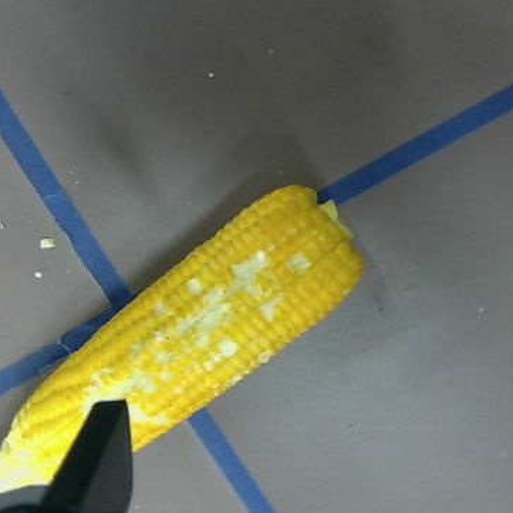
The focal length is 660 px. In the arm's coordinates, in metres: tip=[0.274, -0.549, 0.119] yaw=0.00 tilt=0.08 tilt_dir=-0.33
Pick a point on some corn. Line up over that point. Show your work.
Corn: pixel (279, 267)
Where the gripper would land: (294, 303)
Offset right in the picture ≈ -0.006 m
Offset up in the picture ≈ 0.014 m
Picture right, in the arm's axes = (cos(yaw), sin(yaw)) = (cos(0.00), sin(0.00)) = (1.000, 0.000)
Picture up, in the arm's axes = (-sin(yaw), cos(yaw)) = (0.000, 1.000)
Move = offset right × picture right + offset up × picture up = -0.006 × (1.000, 0.000) + 0.014 × (0.000, 1.000) = (-0.006, 0.014) m
New position = tip + move = (0.274, -0.549) + (-0.006, 0.014) = (0.268, -0.535) m
Length of the move = √((-0.006)² + 0.014²) = 0.015 m
Lined up before moving (within 0.02 m)? 0.015 < 0.02, so yes
